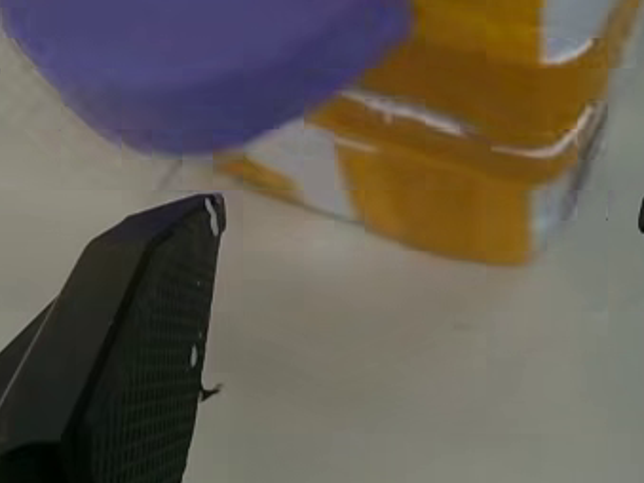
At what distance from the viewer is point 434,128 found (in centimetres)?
20.4

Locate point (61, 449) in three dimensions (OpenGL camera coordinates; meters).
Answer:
(-0.020, -0.016, -0.061)

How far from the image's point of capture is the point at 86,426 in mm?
63

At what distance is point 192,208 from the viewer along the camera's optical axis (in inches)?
3.70

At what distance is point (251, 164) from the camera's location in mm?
282

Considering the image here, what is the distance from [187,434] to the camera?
3.48 inches

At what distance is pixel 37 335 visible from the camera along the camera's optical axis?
70 mm

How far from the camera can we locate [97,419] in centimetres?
6.5

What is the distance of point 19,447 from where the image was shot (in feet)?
0.20
